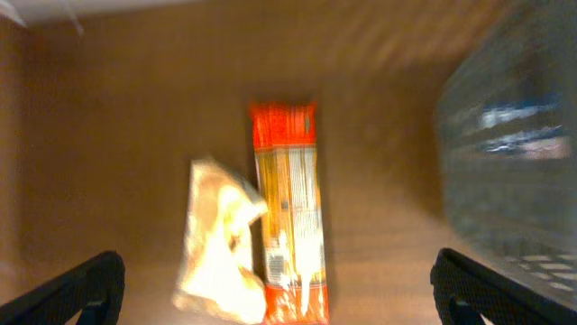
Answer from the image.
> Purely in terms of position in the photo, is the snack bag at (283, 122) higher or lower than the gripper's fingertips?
higher
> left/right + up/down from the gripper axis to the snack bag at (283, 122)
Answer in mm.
left: 8 and down: 54
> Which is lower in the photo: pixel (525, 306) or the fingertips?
pixel (525, 306)
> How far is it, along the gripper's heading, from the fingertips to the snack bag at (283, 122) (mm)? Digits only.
314
